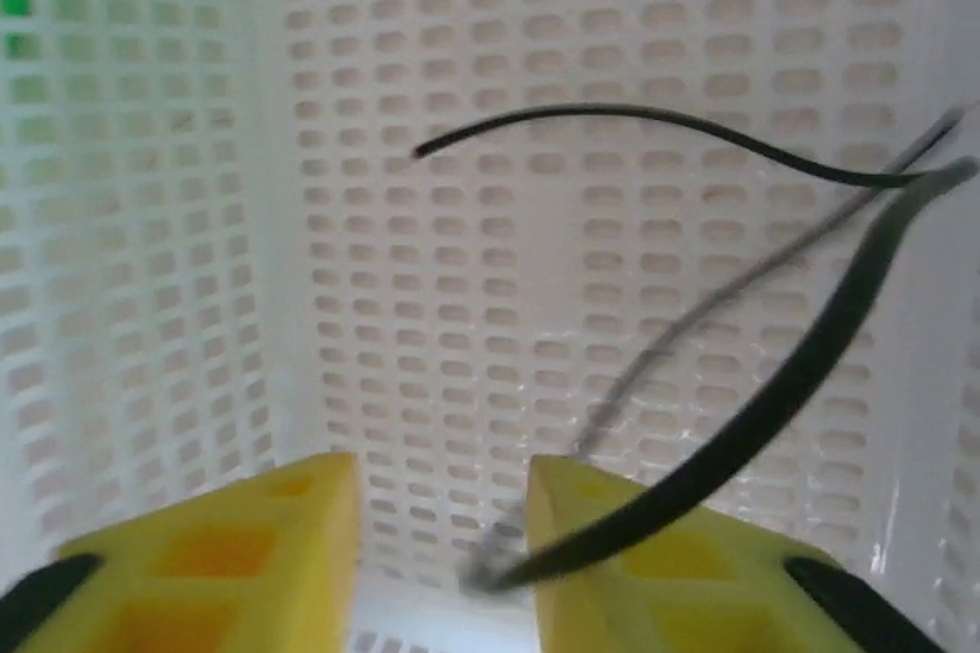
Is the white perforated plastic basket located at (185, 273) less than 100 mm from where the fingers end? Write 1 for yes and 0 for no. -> 0
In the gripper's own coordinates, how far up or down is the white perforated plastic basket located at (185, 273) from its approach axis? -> down 27 mm
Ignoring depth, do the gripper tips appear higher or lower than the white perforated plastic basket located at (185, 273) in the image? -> lower
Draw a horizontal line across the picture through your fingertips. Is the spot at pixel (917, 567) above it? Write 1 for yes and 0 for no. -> 0
